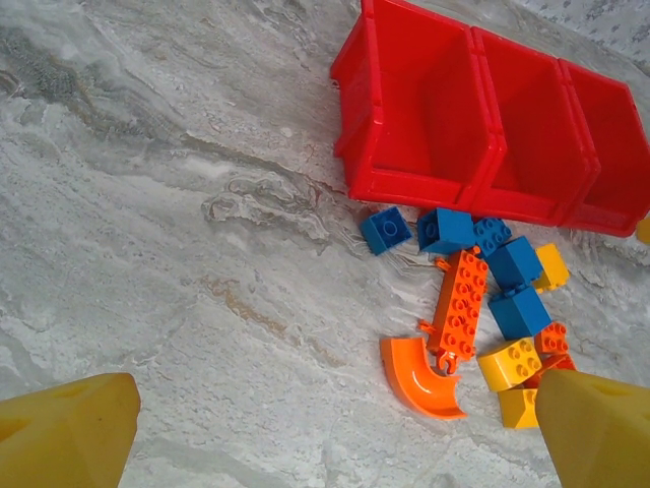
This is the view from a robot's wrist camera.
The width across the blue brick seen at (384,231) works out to 37 millimetres.
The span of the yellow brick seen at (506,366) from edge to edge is 35 millimetres.
